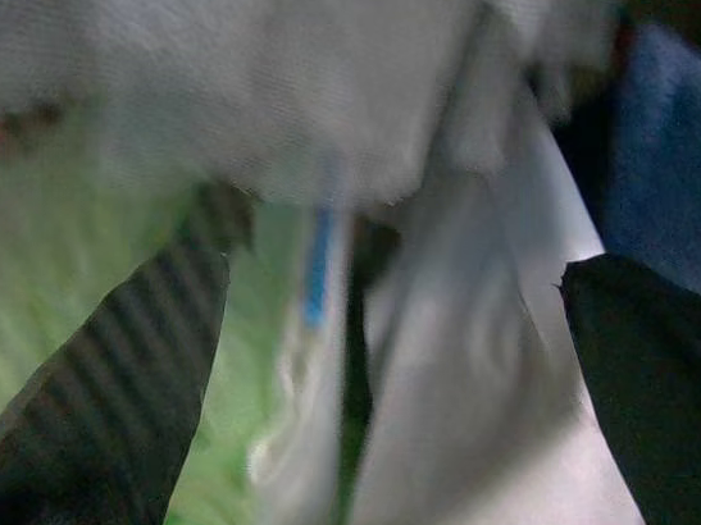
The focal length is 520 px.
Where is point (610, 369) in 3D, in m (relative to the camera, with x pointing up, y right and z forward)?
(-0.017, 0.042, 0.085)

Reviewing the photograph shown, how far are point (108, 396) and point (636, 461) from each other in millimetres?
76

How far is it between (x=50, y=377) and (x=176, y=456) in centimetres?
2.7

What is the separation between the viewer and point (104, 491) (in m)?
0.063

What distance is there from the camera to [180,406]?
8.0 centimetres

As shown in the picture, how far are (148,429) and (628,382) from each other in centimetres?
7.1

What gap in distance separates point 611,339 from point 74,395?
0.077 meters

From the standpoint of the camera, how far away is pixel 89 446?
62 mm

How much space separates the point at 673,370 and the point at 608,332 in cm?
1.6

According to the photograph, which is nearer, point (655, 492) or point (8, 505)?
point (8, 505)

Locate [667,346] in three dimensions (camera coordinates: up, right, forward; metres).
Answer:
(-0.011, 0.042, 0.068)

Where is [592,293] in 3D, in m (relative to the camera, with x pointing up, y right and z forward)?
(-0.005, 0.041, 0.088)

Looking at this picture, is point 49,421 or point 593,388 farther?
point 593,388

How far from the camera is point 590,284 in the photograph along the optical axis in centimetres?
8.9

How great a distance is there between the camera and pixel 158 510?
0.077 metres

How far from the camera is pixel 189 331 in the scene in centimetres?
8.2

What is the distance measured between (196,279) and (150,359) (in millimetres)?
17

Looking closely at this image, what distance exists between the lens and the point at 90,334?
0.066 m

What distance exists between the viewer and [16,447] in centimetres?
5.6

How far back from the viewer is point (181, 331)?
8.0cm
